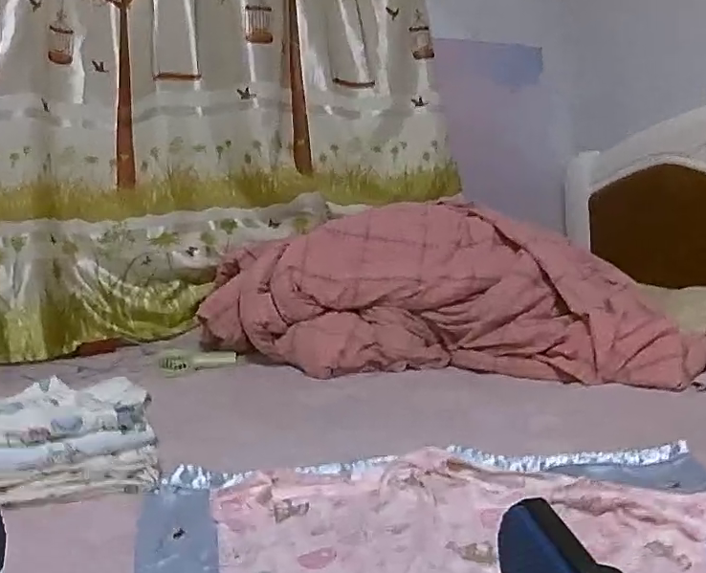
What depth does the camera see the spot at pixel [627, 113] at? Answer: roughly 152.2 cm
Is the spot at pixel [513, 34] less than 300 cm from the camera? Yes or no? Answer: yes
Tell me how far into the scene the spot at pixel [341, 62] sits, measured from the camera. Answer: roughly 147.5 cm
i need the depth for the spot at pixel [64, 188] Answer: roughly 124.8 cm
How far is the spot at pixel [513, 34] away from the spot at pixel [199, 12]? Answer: roughly 94.4 cm
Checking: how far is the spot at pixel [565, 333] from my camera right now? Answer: roughly 97.8 cm
